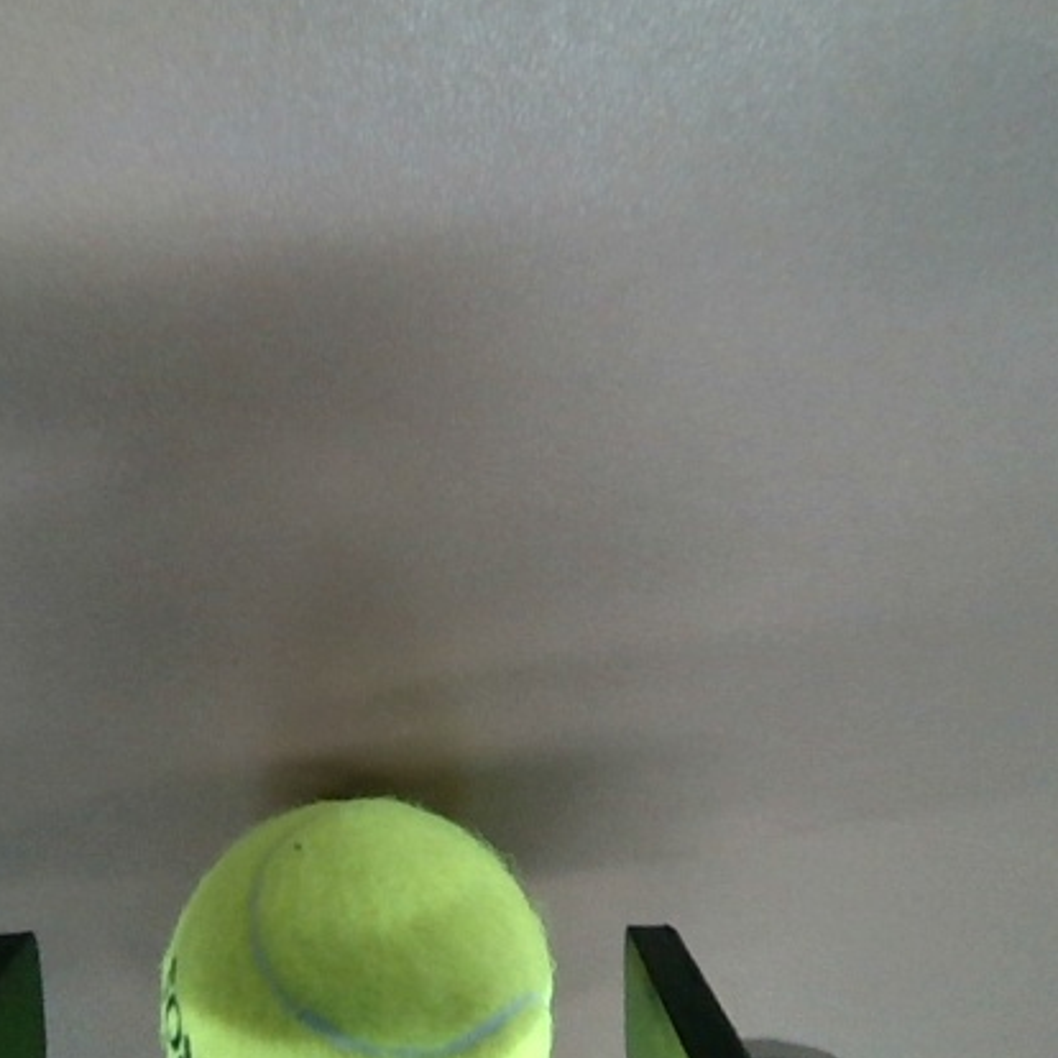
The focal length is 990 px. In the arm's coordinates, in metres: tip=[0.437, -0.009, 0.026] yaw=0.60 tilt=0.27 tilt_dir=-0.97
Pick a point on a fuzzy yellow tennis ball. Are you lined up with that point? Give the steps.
Fuzzy yellow tennis ball: pixel (356, 972)
Where the gripper would land: (334, 946)
Offset right in the image ≈ 0.004 m
Offset up in the image ≈ 0.006 m (measured in the arm's xy plane; from this camera angle, the point appears below the landing spot)
Image right, in the arm's axes = (cos(yaw), sin(yaw)) = (cos(0.60), sin(0.60)) = (0.825, 0.565)
Image up, in the arm's axes = (-sin(yaw), cos(yaw)) = (-0.565, 0.825)
Move = offset right * image right + offset up * image up = 0.004 * (0.825, 0.565) + 0.006 * (-0.565, 0.825) = (0.000, 0.007) m
Goal = tip + move = (0.437, -0.009) + (0.000, 0.007) = (0.437, -0.002) m
Distance to move = sqrt(0.000^2 + 0.007^2) = 0.007 m
Lined up (within 0.02 m)? 0.007 < 0.02, so yes
